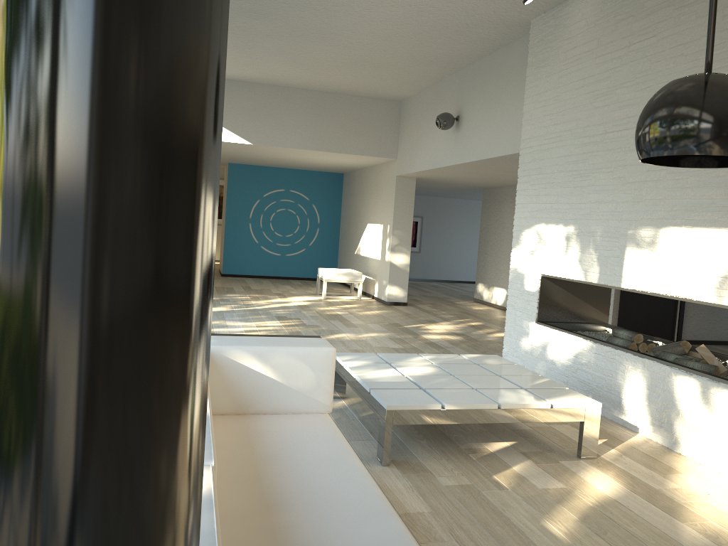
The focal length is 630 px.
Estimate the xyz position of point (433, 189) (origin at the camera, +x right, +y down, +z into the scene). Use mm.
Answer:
(1313, -1428, 11937)

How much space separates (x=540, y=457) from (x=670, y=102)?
8.03 feet

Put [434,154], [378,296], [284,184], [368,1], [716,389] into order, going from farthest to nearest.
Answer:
[284,184]
[378,296]
[434,154]
[368,1]
[716,389]

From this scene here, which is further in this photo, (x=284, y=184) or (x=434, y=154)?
(x=284, y=184)

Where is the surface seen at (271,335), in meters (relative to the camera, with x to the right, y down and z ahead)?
(-0.42, 0.32, 2.86)

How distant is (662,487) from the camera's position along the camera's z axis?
3.08 metres

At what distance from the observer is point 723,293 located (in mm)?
3362

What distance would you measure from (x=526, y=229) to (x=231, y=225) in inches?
311

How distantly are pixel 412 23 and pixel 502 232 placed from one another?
5.00 meters

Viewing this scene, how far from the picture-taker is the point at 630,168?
13.6 ft

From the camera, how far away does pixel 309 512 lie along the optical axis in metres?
1.74

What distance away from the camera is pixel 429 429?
371 cm

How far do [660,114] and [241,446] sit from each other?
5.46 feet

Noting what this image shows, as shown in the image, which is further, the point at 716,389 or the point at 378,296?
the point at 378,296

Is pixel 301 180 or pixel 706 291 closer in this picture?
pixel 706 291

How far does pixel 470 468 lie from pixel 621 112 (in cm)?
261

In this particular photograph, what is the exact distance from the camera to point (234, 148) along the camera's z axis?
947 centimetres

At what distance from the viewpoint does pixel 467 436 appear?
12.0ft

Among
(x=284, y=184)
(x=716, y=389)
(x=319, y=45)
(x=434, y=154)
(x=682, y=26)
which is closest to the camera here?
(x=716, y=389)

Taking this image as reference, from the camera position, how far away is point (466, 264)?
48.4 ft

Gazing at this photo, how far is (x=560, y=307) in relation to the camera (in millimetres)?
5195

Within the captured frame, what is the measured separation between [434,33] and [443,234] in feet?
28.7

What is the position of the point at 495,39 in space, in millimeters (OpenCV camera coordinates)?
(1265, -2175, 6082)
